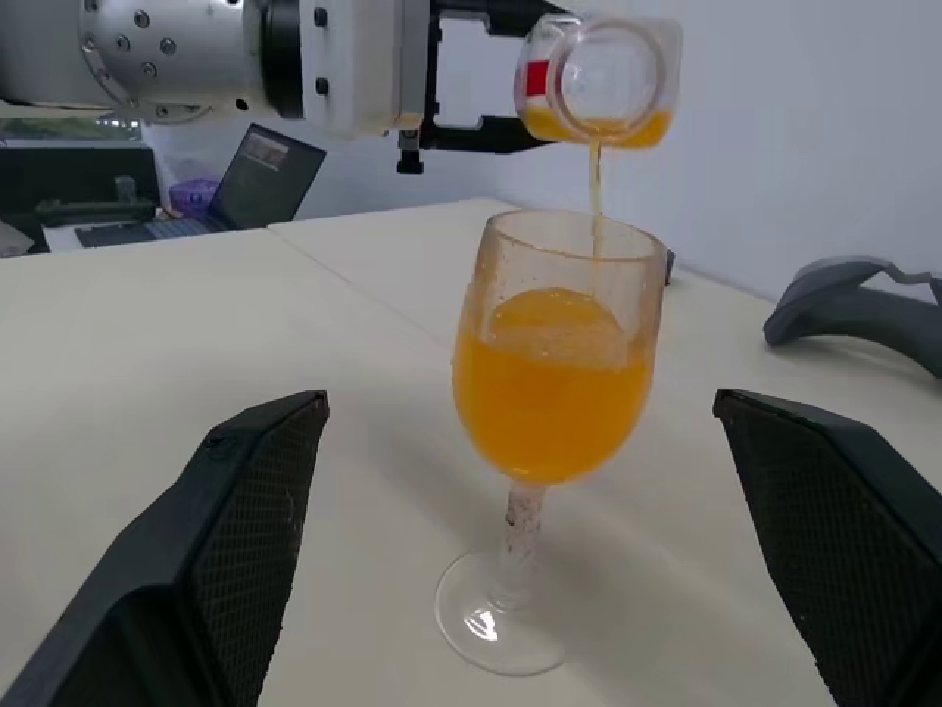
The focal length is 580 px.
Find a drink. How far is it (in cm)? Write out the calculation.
Pixel: (554, 382)
Opposite edges: (464, 322), (623, 440)
Size in pixels = √((623 - 464)² + (440 - 322)²) = 198 px
Actual size ≈ 6.5 cm
Depth = focal length × actual size / size in pixels = 580 × 6.5 / 198 = 19.0 cm
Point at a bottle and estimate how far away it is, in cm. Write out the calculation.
Pixel: (596, 77)
Opposite edges: (517, 73), (677, 86)
Size in pixels = √((677 - 517)² + (86 - 73)²) = 161 px
Actual size ≈ 5.2 cm
Depth = focal length × actual size / size in pixels = 580 × 5.2 / 161 = 18.7 cm
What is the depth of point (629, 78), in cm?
17.5
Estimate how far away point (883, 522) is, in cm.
6.3
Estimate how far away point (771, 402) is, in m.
0.09
